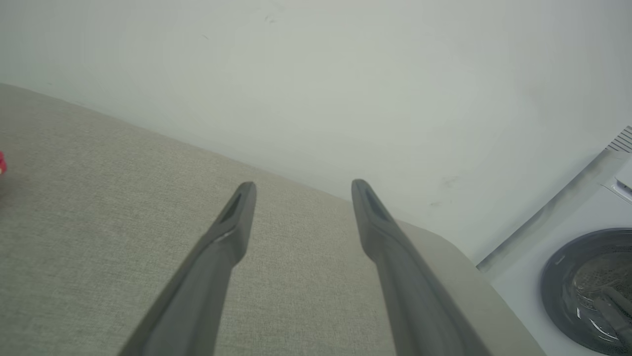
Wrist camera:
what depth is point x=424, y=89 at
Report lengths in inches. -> 25.5 inches
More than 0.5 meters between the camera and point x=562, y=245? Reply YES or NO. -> YES
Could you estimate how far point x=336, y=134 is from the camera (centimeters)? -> 66.4 centimeters
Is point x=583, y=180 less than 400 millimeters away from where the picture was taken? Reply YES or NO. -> NO
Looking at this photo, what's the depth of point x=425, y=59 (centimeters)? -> 60.9 centimeters
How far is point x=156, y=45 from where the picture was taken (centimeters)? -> 49.0 centimeters
